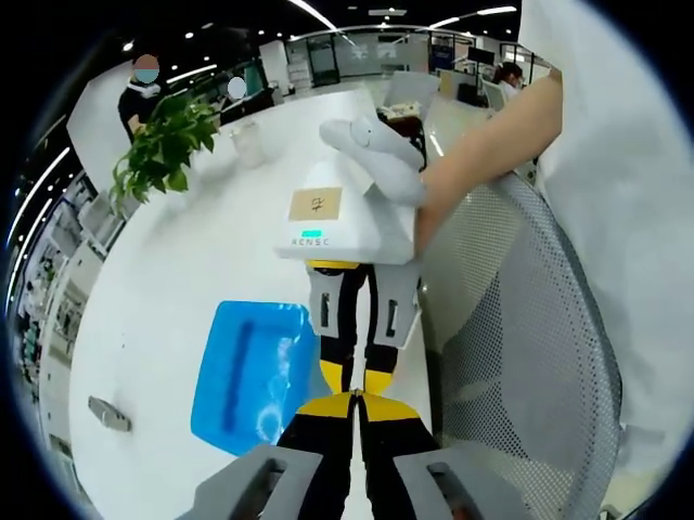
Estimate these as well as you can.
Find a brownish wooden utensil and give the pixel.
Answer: brownish wooden utensil not visible
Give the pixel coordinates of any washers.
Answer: not found
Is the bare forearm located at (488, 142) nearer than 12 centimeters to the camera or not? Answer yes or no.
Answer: no
